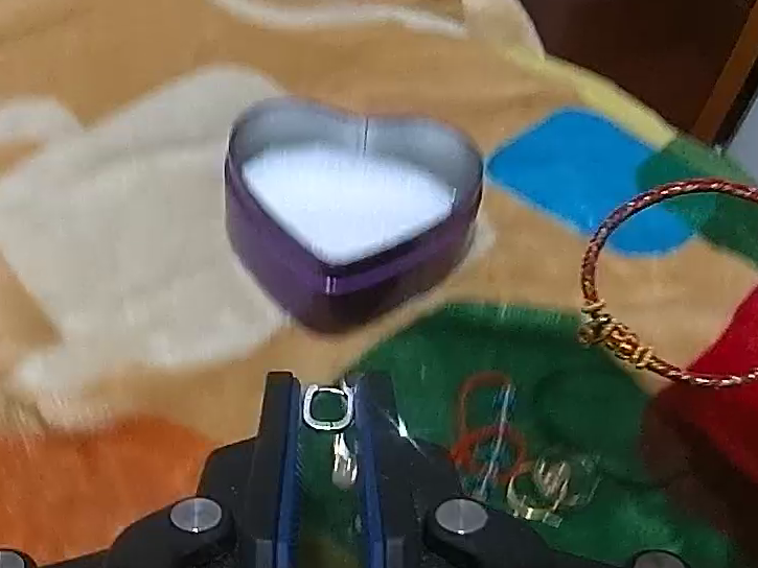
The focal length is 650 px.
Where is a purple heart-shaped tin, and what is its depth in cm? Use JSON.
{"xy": [321, 289], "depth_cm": 20.8}
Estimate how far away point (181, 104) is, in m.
0.297
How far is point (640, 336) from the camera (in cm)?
21.7
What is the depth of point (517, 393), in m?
0.206
